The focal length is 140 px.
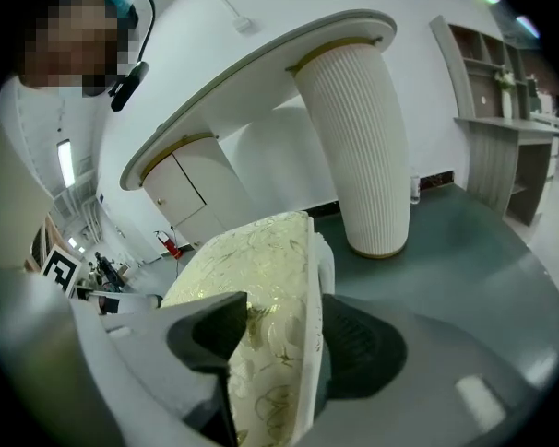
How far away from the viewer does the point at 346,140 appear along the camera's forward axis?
0.324 meters

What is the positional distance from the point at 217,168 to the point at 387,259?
796mm

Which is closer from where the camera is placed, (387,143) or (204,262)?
(204,262)

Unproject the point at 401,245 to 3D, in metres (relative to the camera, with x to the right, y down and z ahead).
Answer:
(0.504, 0.090, 0.459)

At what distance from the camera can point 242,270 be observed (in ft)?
0.434

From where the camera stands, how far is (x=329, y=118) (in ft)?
1.027

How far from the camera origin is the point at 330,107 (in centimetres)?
28.8

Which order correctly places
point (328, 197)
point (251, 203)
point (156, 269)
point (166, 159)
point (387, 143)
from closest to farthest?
point (387, 143) < point (166, 159) < point (251, 203) < point (328, 197) < point (156, 269)

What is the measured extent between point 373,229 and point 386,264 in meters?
0.182

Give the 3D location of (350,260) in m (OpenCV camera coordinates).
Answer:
(0.324, 0.168, 0.578)

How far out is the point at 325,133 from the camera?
361 millimetres

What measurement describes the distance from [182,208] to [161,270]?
208.0 cm

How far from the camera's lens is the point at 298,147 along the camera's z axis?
73.4cm

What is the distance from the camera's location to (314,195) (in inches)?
34.77

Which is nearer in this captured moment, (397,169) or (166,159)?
(397,169)

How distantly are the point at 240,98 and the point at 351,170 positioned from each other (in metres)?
0.418

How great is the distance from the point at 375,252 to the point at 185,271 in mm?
617

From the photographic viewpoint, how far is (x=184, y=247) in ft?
5.521

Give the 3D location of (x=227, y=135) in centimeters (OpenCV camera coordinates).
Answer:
(-31.5, -52.8, 73.3)

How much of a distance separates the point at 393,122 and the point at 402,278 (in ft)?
1.712

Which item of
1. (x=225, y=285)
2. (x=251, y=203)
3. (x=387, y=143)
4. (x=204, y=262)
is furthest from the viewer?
(x=251, y=203)

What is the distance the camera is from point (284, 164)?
809mm

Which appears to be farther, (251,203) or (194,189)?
(251,203)
